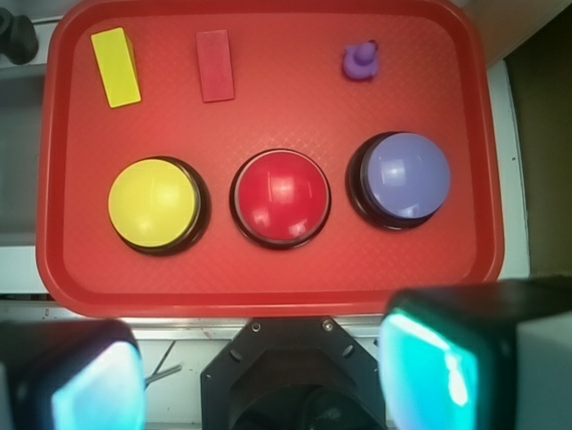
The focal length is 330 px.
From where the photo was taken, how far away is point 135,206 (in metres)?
0.25

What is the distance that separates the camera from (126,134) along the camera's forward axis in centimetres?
29.1

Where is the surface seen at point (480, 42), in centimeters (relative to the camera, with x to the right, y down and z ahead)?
(19.1, -16.9, 32.0)

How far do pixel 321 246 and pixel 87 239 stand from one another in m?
0.21

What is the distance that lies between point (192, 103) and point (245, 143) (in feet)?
0.20

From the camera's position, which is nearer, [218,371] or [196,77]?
[218,371]

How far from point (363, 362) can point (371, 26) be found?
0.30 metres

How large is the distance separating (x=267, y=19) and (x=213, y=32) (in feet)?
0.20

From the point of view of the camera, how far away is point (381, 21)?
0.32 metres

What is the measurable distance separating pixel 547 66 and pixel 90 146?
42.6cm

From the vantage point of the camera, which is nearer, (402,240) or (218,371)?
(218,371)

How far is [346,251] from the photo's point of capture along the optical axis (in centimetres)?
29.4

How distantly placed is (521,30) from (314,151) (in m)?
0.21

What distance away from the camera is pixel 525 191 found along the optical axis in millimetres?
326

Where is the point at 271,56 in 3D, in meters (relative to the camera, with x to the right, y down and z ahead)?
(-0.013, -0.148, 0.309)

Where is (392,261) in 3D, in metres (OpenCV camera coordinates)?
(0.095, 0.041, 0.297)

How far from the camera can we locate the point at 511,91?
1.103ft

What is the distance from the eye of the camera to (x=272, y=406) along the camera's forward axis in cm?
19.3

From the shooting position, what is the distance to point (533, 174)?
1.041ft

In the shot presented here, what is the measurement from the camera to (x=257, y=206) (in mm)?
256
